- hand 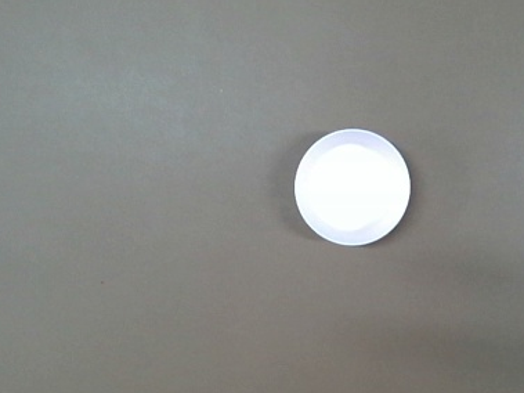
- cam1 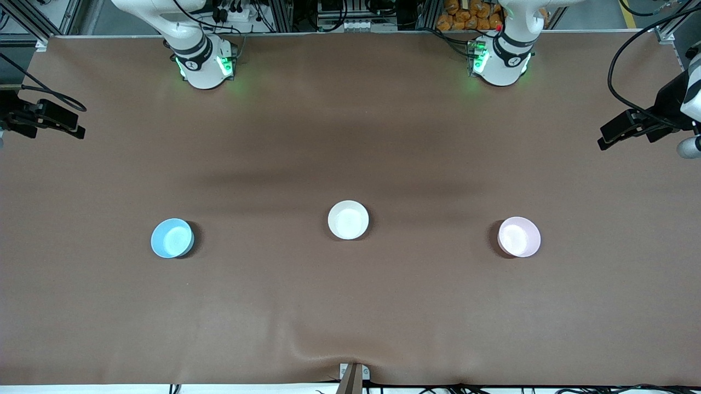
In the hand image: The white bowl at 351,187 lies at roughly 58.3 centimeters from the camera.
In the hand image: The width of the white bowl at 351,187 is 12.4 centimeters.
